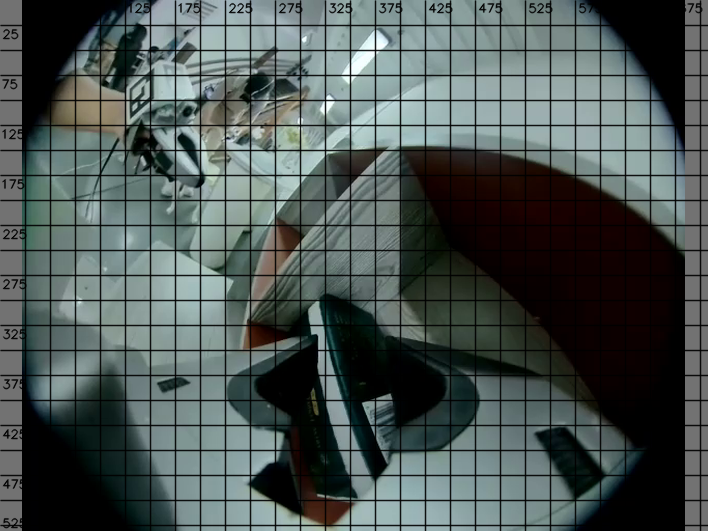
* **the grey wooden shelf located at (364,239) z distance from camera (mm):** 137
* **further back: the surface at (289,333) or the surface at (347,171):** surface at (347,171)
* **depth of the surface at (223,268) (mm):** 1017
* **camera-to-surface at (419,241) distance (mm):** 158
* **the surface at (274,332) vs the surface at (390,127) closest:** surface at (274,332)
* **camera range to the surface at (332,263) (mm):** 141
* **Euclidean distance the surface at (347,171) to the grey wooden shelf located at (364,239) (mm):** 286
